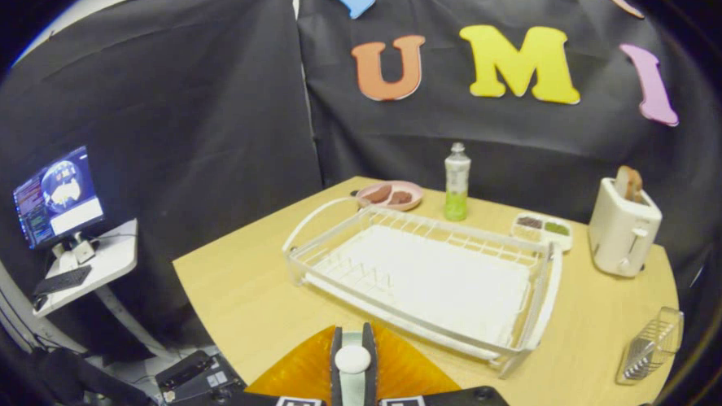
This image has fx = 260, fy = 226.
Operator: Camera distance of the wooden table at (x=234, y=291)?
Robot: about 40.9cm
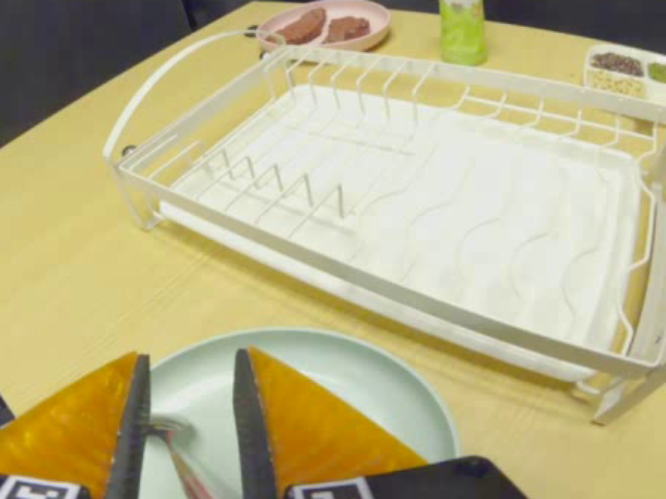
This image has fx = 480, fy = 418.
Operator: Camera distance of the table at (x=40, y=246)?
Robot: about 36.2cm
